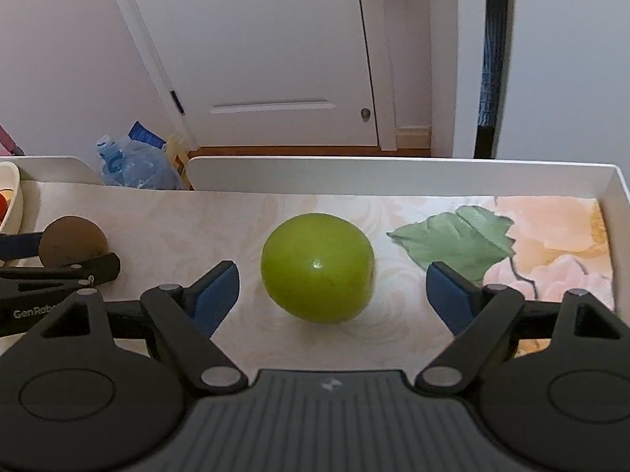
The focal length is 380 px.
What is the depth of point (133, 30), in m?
1.117
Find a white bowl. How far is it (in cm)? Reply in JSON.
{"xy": [9, 179], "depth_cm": 29.1}
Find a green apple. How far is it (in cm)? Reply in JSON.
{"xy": [318, 260], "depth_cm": 15.3}
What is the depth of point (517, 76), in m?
0.220
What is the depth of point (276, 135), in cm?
140.2
